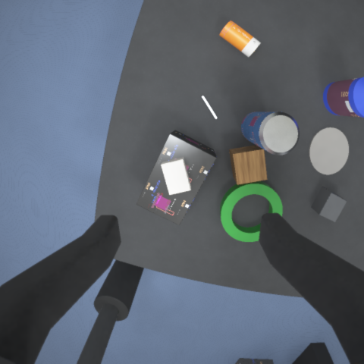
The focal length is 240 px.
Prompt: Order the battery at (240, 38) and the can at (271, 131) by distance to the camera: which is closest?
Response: The can is nearer.

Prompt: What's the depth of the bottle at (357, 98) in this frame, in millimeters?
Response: It's roughly 270 mm from the lens.

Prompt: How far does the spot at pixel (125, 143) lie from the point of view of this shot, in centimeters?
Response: Close to 41.9 cm.

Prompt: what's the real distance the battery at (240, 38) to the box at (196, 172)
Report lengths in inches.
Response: roughly 8.8 in

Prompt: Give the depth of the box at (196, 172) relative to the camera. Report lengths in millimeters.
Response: That's 344 mm.

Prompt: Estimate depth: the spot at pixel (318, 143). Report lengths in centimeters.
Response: About 38.9 cm from the camera.

